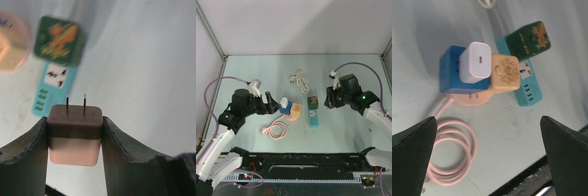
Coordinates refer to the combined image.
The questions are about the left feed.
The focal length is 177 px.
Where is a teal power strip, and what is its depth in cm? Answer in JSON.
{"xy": [51, 87], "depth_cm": 29.5}
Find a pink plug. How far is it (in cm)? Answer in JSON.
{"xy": [75, 136], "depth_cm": 12.6}
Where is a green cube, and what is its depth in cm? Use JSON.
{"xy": [60, 34], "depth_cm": 22.0}
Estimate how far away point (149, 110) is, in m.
0.295
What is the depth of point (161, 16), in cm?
27.4
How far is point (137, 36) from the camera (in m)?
0.285
